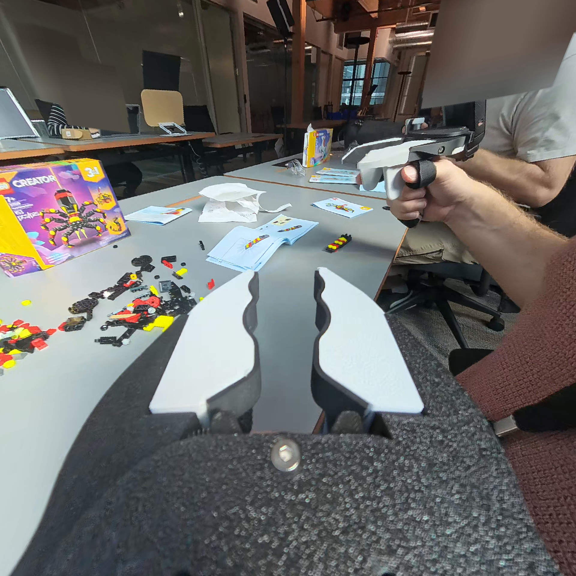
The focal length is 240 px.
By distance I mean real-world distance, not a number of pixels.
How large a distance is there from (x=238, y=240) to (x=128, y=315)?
217mm

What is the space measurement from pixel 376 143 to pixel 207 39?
5.97 meters

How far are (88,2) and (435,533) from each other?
5037 mm

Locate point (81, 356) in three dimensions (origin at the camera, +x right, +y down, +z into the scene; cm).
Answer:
(-21.9, 7.2, 25.6)

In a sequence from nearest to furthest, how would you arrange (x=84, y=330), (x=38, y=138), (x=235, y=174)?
(x=84, y=330), (x=235, y=174), (x=38, y=138)

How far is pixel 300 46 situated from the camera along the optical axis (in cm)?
432.8

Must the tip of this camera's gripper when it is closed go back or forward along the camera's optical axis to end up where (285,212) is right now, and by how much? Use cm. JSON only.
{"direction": "forward", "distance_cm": 48.7}

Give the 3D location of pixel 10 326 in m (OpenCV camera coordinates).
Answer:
(-0.327, 0.045, 0.284)

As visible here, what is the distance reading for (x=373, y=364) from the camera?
73 mm

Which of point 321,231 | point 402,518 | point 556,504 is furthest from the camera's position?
point 321,231

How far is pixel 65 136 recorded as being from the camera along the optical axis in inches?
65.52

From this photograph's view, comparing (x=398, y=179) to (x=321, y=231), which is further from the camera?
(x=321, y=231)

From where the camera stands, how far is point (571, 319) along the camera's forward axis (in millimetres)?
162

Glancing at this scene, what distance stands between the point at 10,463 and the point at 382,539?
27.4 cm

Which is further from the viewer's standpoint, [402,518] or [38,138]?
[38,138]

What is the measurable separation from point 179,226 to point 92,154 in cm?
165.8

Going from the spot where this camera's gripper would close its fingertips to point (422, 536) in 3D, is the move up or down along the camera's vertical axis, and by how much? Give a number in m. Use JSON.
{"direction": "down", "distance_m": 0.050}

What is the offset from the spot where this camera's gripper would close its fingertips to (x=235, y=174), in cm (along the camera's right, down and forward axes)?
(-21.7, -45.7, 85.3)

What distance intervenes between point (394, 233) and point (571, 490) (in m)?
0.46

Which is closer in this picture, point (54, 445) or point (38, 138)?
point (54, 445)

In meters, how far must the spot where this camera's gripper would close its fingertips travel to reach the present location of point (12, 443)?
0.26

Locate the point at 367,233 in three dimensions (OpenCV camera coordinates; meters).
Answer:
(0.174, -0.119, 0.526)

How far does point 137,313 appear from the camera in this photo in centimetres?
30.4

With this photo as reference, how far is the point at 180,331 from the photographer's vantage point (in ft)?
0.28

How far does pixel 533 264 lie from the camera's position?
294 millimetres

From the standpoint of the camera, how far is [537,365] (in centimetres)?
17.7

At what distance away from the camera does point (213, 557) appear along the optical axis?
38 mm
